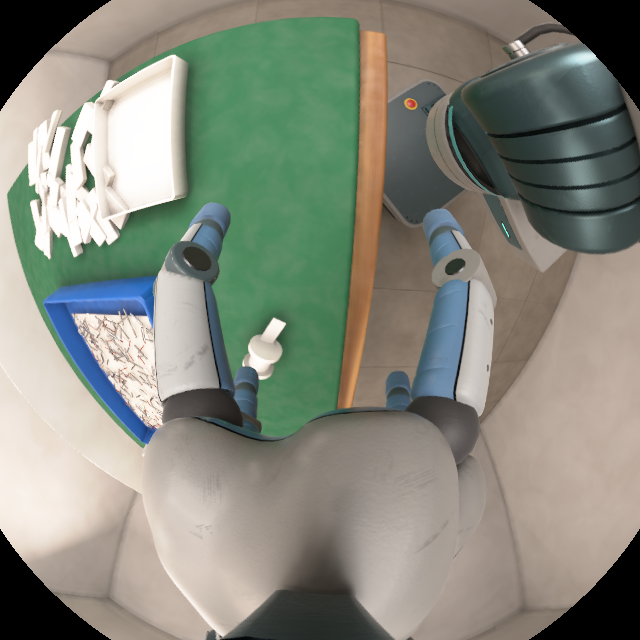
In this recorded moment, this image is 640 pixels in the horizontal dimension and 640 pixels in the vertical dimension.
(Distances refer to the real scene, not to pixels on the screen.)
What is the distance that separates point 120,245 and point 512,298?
192.4 centimetres

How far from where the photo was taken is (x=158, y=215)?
314mm

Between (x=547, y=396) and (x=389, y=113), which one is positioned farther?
(x=547, y=396)

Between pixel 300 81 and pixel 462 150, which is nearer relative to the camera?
pixel 462 150

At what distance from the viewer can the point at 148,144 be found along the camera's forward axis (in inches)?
9.14

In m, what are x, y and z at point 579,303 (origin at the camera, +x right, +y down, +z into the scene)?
(1.966, -0.125, 0.932)

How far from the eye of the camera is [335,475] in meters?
0.026

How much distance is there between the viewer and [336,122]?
240mm

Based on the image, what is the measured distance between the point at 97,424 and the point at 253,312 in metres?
1.479

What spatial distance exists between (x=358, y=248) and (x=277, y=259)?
0.143 metres

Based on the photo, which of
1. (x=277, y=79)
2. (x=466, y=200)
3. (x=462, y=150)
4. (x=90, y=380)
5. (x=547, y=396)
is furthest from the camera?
(x=547, y=396)

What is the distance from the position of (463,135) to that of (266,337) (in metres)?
0.426

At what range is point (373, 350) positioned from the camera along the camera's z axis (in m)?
1.451

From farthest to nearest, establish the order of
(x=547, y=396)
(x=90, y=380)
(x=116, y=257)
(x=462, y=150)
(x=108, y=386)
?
1. (x=547, y=396)
2. (x=108, y=386)
3. (x=90, y=380)
4. (x=116, y=257)
5. (x=462, y=150)

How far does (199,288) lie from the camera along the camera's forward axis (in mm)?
65

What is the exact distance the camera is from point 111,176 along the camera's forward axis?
0.789 feet

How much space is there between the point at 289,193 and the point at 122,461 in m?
1.911

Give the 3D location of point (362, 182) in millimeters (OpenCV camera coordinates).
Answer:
(69, -223, 324)

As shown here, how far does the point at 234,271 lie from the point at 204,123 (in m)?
0.265

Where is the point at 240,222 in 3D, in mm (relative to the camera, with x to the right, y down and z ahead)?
(-127, -155, 330)

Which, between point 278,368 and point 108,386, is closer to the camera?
point 278,368

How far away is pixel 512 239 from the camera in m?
0.264

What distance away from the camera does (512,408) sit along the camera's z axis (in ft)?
5.355
